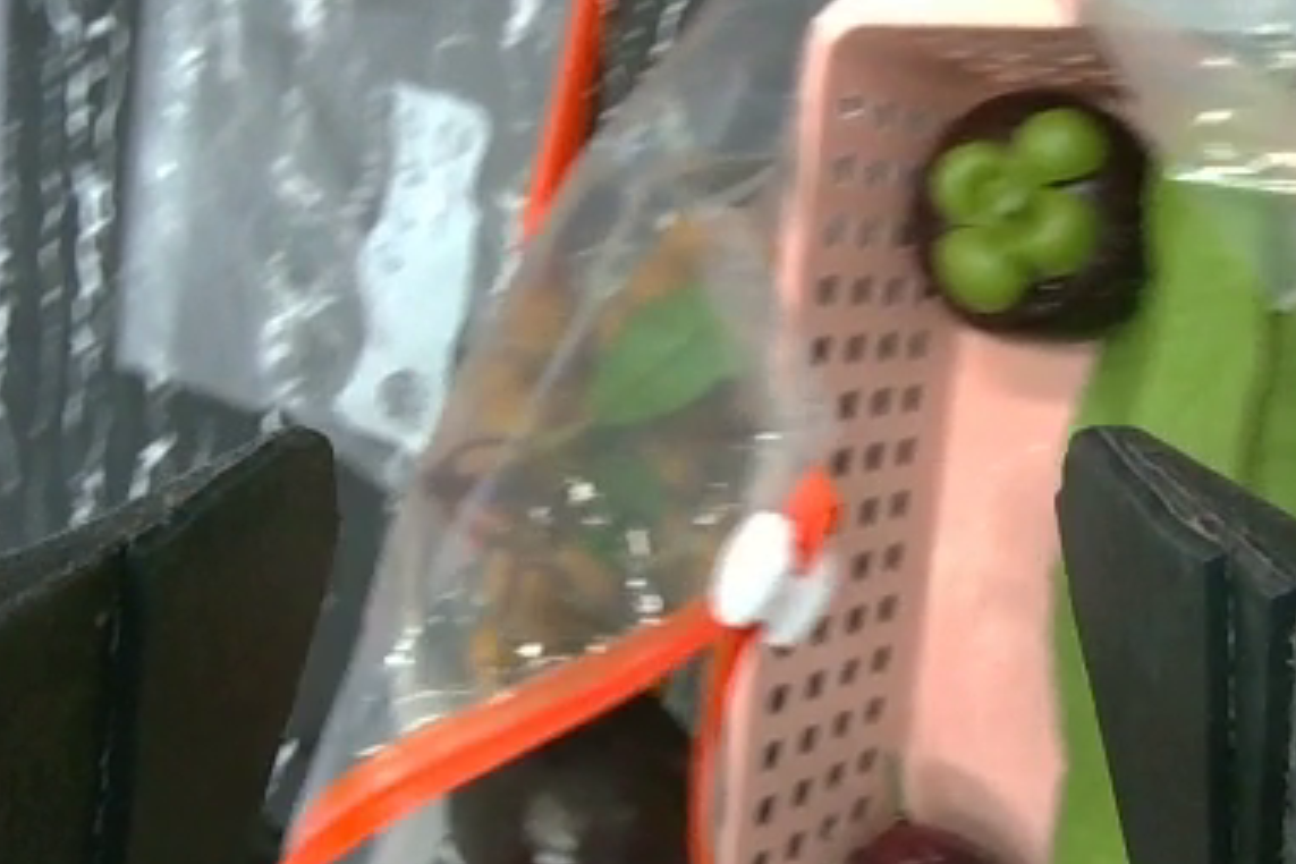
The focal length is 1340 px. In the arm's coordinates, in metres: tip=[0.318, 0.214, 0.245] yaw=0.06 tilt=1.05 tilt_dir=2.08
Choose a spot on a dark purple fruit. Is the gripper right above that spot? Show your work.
Dark purple fruit: at (549, 835)
Going straight down, the gripper lands at: (1182, 394)
Offset right in the image ≈ -0.128 m
Offset up in the image ≈ -0.104 m
Image right, in the arm's axes = (cos(yaw), sin(yaw)) = (cos(0.06), sin(0.06)) = (0.998, 0.060)
Image up, in the arm's axes = (-sin(yaw), cos(yaw)) = (-0.060, 0.998)
Move = offset right · image right + offset up · image up = -0.128 · (0.998, 0.060) + (-0.104) · (-0.060, 0.998) = (-0.122, -0.111) m
Goal = tip + move = (0.318, 0.214) + (-0.122, -0.111) = (0.196, 0.103) m
Length of the move = √((-0.122)² + (-0.111)²) = 0.165 m
Lined up (within 0.02 m)? 0.165 ≥ 0.02, so no
